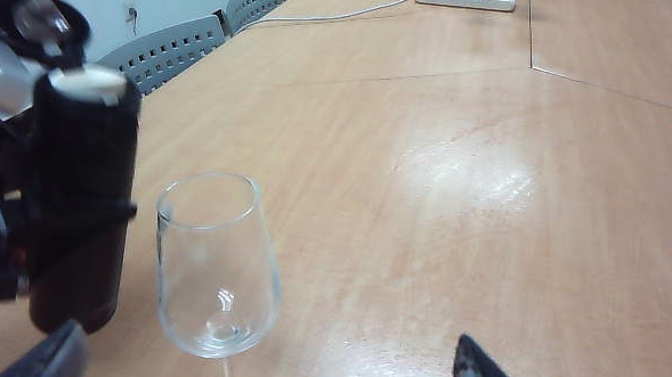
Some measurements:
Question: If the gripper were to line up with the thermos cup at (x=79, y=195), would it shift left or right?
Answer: Should be left.

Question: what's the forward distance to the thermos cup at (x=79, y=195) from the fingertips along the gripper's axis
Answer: Roughly 199 millimetres.

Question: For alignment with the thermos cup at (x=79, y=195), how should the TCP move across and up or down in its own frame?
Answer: You'd move 145 millimetres to the left and 124 millimetres down.

